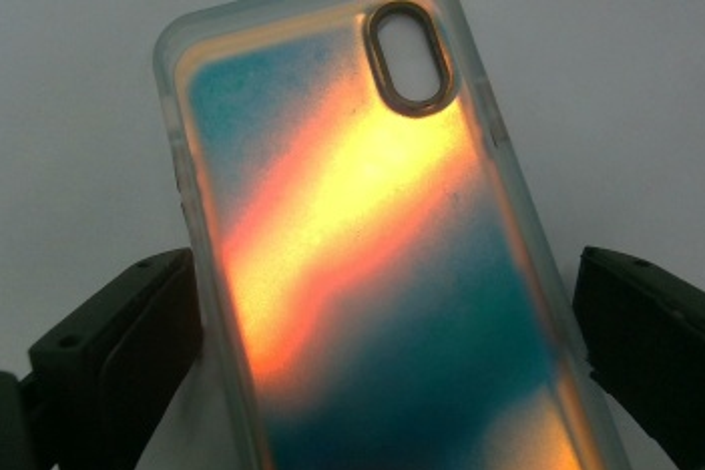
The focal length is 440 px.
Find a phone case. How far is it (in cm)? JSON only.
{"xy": [384, 304], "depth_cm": 9.8}
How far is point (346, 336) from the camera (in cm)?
9.7
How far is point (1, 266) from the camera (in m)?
0.100
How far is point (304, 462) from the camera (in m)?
0.087
